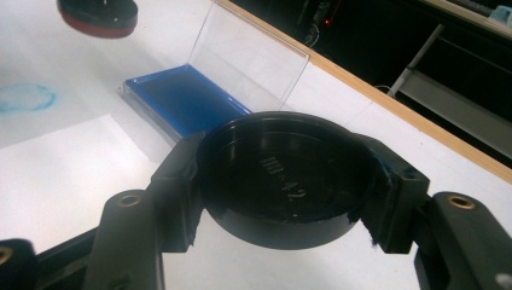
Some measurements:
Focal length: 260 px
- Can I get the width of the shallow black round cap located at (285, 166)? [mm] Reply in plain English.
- My estimate is 57mm.
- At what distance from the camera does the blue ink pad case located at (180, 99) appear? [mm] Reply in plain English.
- The camera is 278mm from the blue ink pad case located at (180, 99).
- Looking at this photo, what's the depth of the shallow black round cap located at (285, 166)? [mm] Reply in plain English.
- I'd say 110mm.
